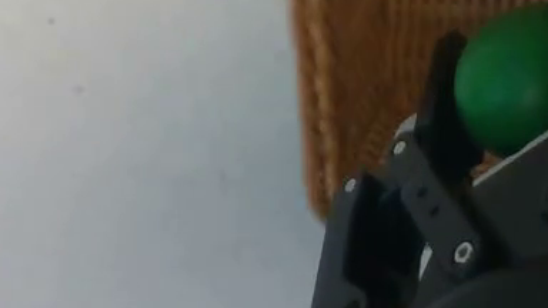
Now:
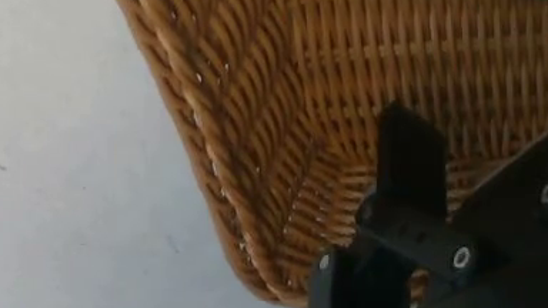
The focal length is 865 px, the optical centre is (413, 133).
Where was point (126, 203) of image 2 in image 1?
[189, 133]
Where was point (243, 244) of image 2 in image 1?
[325, 174]
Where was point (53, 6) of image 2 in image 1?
out of view
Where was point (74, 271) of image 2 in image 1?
[122, 196]
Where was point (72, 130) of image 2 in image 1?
[155, 58]
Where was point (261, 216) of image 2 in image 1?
[344, 150]
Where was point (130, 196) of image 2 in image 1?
[195, 127]
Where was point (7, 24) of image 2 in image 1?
out of view
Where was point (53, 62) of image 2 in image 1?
out of view
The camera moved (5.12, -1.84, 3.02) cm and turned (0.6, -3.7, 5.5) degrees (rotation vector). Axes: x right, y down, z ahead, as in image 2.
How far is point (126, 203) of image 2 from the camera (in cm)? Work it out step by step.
Match in image 1: (189, 133)
Lens distortion: small
Corrected for the turn = (189, 133) rotated by (-0.6, 3.7, -5.5) degrees = (249, 160)
Shift in x = 249 − 126 = 123 px
Pixels from centre = 249 − 413 = -164 px
Depth = (focal length × move right − pixels from centre × move ahead) / shift = (865 × 5.12 − (-164) × 3.02) / 123 = (4428.8 − (-495.28)) / 123 = 4924.08 / 123 = 40.0 cm
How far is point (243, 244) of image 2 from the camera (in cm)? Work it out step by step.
Match in image 1: (325, 174)
Lens distortion: small
Corrected for the turn = (325, 174) rotated by (-0.6, 3.7, -5.5) degrees = (386, 188)
Shift in x = 386 − 243 = 143 px
Pixels from centre = 386 − 413 = -27 px
Depth = (focal length × move right − pixels from centre × move ahead) / shift = (865 × 5.12 − (-27) × 3.02) / 143 = (4428.8 − (-81.54)) / 143 = 4510.34 / 143 = 31.5 cm
